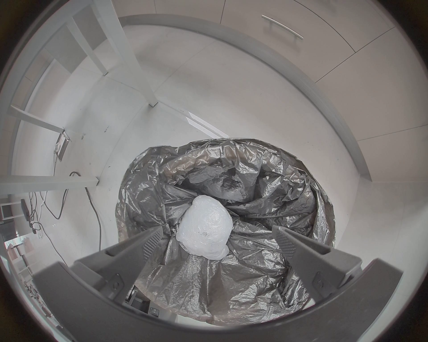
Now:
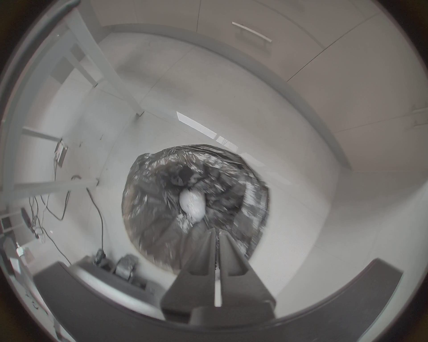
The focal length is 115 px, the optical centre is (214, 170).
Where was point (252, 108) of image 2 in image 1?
[279, 108]
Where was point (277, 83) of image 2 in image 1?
[303, 84]
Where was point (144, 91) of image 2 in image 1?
[159, 81]
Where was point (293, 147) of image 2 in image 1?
[318, 155]
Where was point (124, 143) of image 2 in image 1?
[131, 136]
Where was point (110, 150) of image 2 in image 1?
[115, 144]
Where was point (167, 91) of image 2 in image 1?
[186, 82]
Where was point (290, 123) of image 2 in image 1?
[315, 128]
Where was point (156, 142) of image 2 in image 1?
[170, 138]
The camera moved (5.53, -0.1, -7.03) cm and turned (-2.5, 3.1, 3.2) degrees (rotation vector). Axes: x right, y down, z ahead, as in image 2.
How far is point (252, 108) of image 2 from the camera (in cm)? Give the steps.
In image 1: (279, 108)
Lens distortion: too large to triangulate
Estimated depth ≈ 46.3 cm
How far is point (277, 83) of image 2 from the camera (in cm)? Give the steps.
In image 1: (303, 84)
Lens distortion: too large to triangulate
Estimated depth ≈ 44.4 cm
